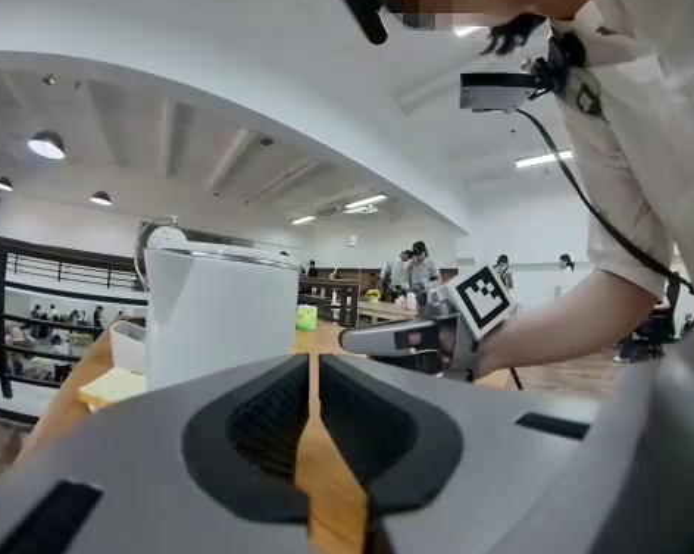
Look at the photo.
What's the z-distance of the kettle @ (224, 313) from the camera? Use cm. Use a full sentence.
In camera coordinates, the kettle @ (224, 313) has a depth of 13.0 cm.

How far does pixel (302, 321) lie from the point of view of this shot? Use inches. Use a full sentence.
The camera is separated from pixel (302, 321) by 39.6 in.

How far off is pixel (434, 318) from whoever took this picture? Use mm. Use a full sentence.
Pixel (434, 318) sits 255 mm from the camera.

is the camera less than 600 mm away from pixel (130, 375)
Yes

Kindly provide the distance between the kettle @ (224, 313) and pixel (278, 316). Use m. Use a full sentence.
The distance of the kettle @ (224, 313) from pixel (278, 316) is about 0.047 m.

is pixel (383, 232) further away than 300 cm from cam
Yes

